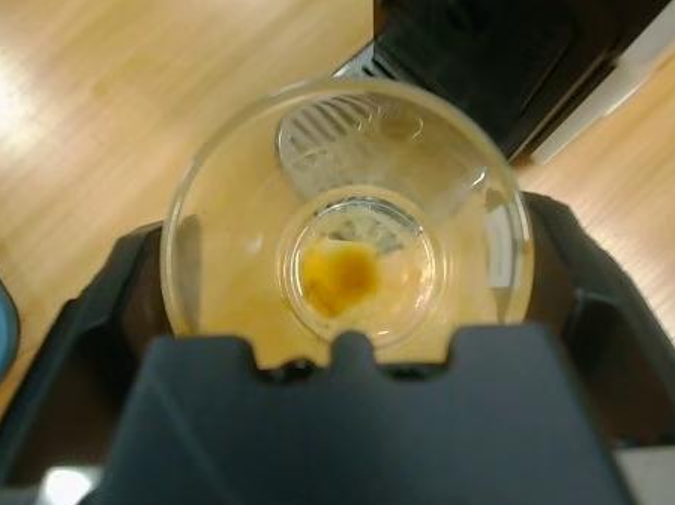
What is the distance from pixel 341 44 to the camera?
23.3 centimetres

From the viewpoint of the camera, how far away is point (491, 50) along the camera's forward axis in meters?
0.141

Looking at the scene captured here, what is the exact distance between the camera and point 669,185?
0.211 meters

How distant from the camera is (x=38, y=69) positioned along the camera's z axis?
243mm

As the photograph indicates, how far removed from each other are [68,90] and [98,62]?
0.073 ft

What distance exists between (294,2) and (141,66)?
90mm

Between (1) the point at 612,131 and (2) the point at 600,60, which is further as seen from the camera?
(1) the point at 612,131

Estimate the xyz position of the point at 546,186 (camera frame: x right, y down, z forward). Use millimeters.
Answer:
(102, -32, 215)

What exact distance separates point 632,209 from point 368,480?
221 millimetres

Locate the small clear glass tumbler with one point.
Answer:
(347, 219)

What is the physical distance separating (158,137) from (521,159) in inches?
7.31

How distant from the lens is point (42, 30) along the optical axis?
0.247 m

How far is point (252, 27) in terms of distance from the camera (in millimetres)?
238

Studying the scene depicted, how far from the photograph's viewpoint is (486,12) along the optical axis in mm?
129

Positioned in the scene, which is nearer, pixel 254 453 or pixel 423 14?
pixel 254 453

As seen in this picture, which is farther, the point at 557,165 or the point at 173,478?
the point at 557,165

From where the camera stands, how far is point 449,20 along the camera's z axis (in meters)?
0.146

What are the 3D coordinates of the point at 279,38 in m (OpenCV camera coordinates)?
(-0.031, -0.115, 0.236)
